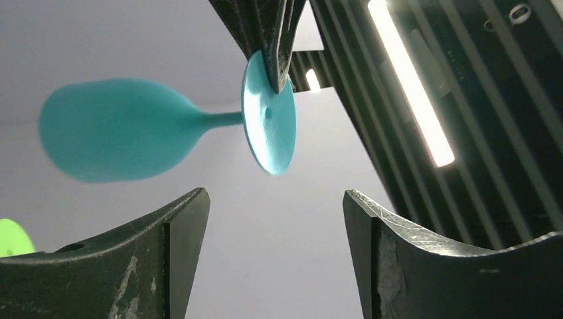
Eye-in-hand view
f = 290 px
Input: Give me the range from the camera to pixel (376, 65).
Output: 2.13 meters
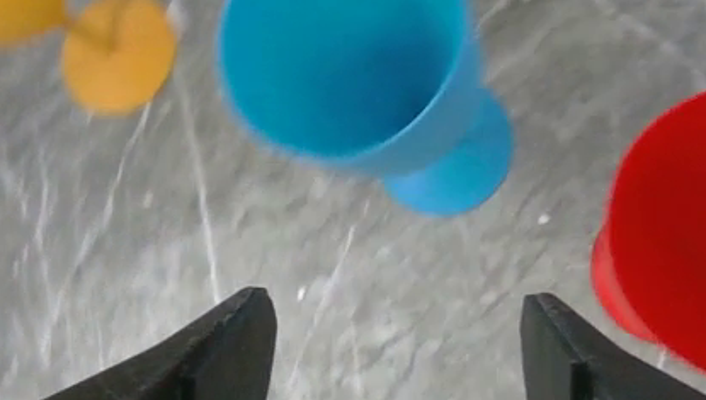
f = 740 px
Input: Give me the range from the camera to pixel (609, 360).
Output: 0.10 meters
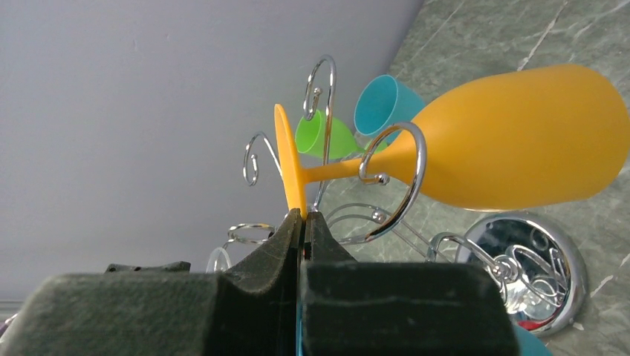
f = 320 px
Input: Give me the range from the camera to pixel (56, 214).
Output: 0.59 meters
